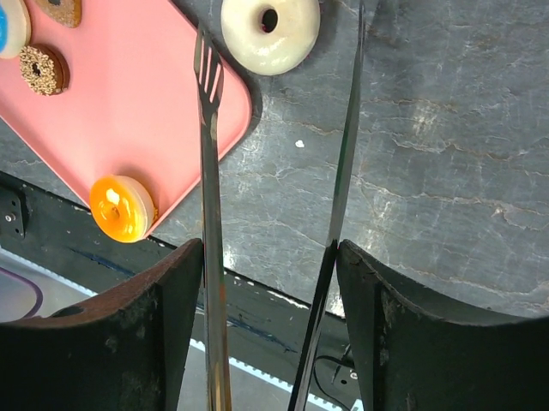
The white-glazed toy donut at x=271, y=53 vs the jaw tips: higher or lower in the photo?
Higher
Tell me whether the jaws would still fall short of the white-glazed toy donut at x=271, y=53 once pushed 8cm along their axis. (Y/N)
Y
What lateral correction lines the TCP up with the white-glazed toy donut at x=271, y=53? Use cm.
Right by 0.3cm
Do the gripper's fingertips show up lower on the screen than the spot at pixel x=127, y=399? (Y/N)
N
